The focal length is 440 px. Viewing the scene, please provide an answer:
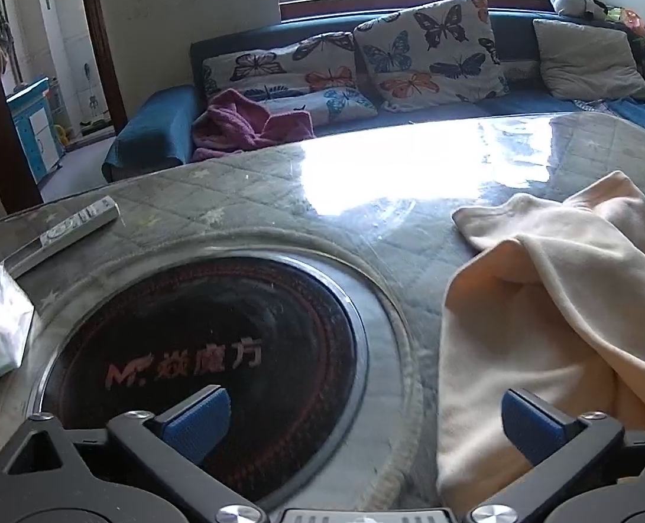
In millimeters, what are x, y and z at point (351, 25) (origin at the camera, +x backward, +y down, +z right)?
(-1655, -1000, 100)

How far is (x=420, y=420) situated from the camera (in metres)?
0.208

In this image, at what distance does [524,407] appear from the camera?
11.1 centimetres

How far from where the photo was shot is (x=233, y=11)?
1.648 m

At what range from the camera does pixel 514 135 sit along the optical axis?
0.490m

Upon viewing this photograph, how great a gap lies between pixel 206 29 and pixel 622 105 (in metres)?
1.834

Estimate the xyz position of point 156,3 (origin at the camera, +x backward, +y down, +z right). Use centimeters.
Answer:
(-155.4, -111.5, -74.1)

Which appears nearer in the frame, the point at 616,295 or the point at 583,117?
the point at 616,295

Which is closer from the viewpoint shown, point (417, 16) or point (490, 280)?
point (490, 280)

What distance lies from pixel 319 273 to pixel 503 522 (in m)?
0.270

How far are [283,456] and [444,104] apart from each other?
166.5 centimetres

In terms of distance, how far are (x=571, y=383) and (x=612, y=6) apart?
277.5 centimetres

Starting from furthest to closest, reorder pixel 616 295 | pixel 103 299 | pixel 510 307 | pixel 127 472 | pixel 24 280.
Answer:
pixel 24 280
pixel 103 299
pixel 510 307
pixel 616 295
pixel 127 472

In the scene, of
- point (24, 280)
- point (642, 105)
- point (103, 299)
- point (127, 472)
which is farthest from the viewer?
point (642, 105)

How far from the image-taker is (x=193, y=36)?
1.668m

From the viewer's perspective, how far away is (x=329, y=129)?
58.19 inches

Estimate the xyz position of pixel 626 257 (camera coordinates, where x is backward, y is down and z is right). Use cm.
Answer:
(-19.9, -0.4, 16.7)

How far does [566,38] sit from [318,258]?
2.028m

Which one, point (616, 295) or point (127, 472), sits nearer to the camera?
point (127, 472)

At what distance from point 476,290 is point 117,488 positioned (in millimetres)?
233

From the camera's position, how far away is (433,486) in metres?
0.177

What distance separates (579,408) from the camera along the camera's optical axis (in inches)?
6.38

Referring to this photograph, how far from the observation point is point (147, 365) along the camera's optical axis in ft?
0.880
